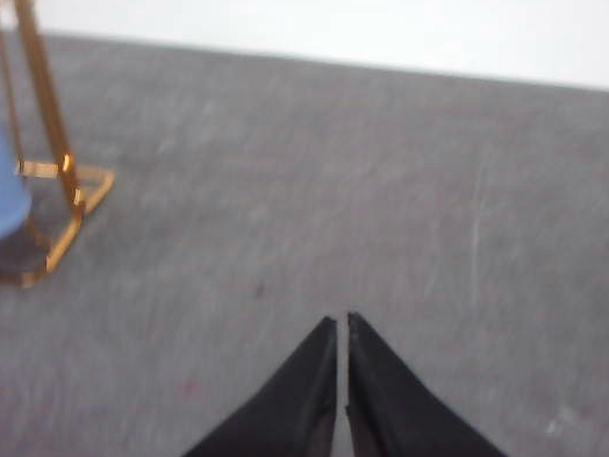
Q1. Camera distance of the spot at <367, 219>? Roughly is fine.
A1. It's roughly 401 mm from the lens.

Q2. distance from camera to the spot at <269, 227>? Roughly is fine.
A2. Depth: 386 mm.

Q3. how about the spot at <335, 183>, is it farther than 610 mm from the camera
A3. No

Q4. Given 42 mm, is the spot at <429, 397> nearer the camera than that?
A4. No

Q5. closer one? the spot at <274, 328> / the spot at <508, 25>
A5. The spot at <274, 328>, it seems.

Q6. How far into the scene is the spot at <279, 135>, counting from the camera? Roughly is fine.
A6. Roughly 503 mm.

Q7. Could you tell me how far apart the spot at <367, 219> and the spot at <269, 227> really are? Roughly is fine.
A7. The distance is about 76 mm.

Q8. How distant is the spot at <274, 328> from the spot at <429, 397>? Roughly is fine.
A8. Looks like 238 mm.

